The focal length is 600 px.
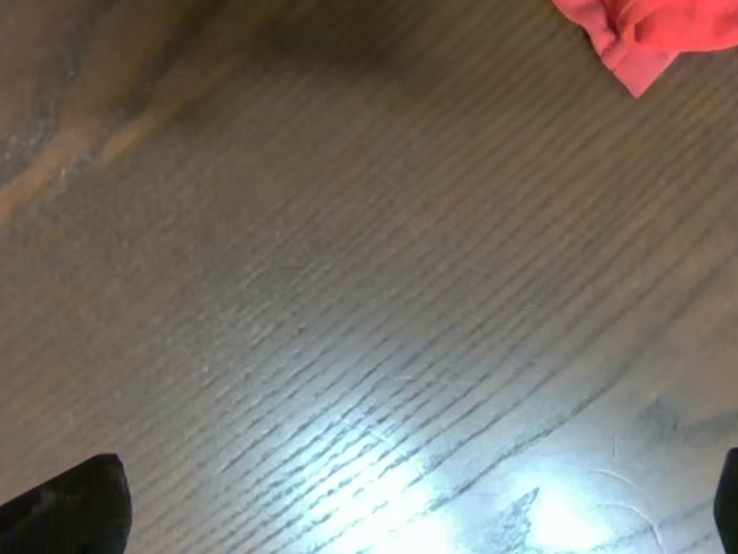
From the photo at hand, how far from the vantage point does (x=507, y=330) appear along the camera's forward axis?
206 millimetres

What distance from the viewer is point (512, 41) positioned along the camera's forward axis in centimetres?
19.0

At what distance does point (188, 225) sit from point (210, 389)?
2.21 inches

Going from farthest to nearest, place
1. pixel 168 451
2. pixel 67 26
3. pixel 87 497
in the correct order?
pixel 168 451
pixel 67 26
pixel 87 497

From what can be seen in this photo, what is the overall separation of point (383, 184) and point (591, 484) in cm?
13.5

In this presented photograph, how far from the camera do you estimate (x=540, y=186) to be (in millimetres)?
198

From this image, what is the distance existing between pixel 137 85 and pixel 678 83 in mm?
176

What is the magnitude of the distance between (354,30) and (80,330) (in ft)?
0.43

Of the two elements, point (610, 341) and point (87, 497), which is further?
point (610, 341)

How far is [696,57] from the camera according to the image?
0.19 m

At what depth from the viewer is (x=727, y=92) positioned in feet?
0.63

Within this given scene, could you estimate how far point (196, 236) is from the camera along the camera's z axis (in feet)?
0.66

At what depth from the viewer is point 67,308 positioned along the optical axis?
204mm

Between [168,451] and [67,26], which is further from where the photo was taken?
[168,451]

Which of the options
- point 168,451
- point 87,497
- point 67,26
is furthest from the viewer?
point 168,451

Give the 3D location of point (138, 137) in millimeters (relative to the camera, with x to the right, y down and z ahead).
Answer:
(-72, -44, 195)

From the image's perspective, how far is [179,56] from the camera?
191 millimetres

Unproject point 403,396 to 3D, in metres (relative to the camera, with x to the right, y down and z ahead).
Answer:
(0.013, 0.042, 0.210)

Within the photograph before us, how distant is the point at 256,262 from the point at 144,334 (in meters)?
0.04

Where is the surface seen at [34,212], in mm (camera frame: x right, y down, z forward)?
(-106, -20, 199)

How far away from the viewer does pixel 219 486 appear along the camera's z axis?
8.46 inches

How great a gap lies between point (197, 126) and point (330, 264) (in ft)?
0.20
